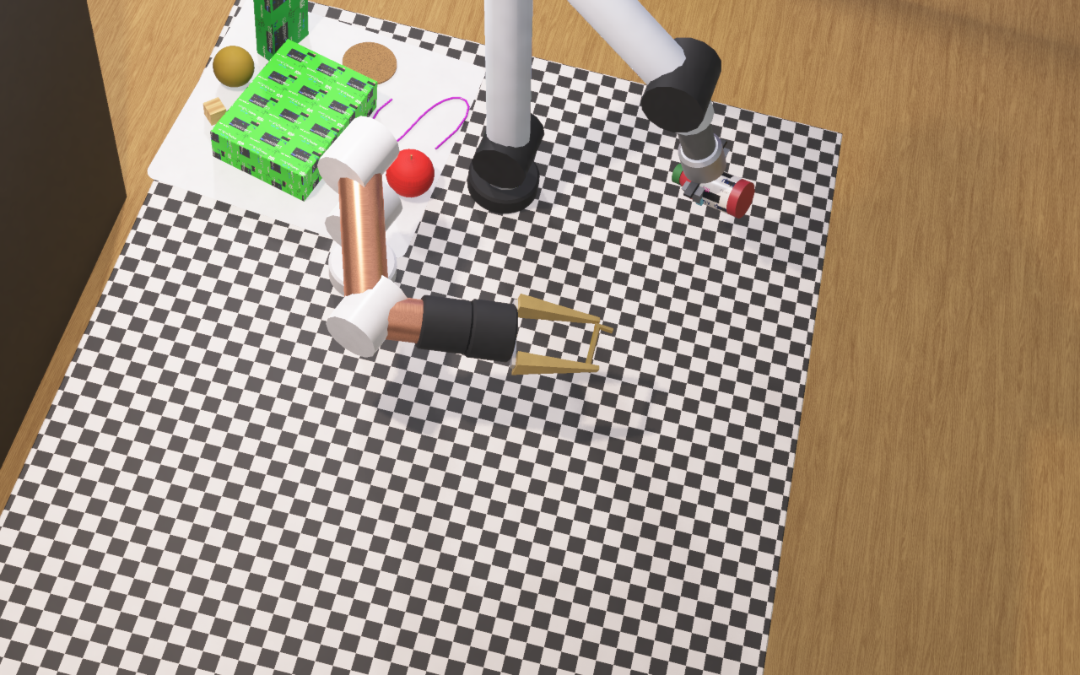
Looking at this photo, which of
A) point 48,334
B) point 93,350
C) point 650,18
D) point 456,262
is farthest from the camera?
point 48,334

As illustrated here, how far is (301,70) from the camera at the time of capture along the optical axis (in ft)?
7.844

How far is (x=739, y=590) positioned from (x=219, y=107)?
3.622 feet

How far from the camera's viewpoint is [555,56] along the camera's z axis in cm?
355.1

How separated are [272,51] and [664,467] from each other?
0.941m

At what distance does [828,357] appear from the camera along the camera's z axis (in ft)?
10.511

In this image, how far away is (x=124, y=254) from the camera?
7.395ft

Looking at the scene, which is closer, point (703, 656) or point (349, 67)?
point (703, 656)

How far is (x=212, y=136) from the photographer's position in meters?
2.318

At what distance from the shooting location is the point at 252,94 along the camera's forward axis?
7.724ft

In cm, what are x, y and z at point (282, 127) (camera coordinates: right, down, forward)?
(-40.0, -32.6, 232.8)

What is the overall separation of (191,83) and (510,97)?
1.443m

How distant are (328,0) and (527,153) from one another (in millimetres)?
1462

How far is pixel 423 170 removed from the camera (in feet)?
7.608

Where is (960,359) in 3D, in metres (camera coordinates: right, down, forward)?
(0.910, 0.047, 3.241)

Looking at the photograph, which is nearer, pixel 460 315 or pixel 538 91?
pixel 460 315

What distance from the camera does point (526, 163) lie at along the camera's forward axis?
7.476ft
